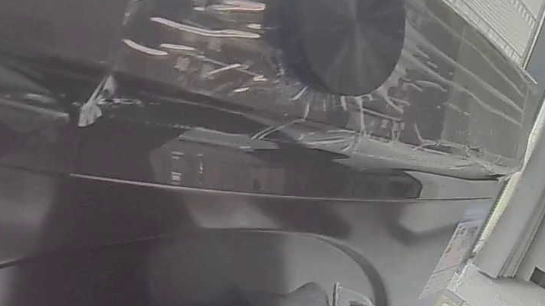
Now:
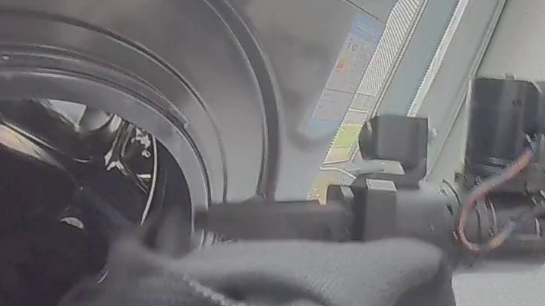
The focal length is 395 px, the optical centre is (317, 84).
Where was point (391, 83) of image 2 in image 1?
hidden
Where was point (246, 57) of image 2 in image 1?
[363, 279]
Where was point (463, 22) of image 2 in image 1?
out of view
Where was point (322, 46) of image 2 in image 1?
[433, 244]
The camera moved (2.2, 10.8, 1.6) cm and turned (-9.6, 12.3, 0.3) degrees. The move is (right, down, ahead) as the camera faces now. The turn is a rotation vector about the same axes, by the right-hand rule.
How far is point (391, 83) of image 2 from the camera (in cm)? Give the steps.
Same point in image 1: hidden, so can't triangulate
Depth ≈ 212.5 cm
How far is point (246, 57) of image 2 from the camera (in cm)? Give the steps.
Same point in image 1: (363, 279)
Lens distortion: too large to triangulate
Depth ≈ 25.9 cm
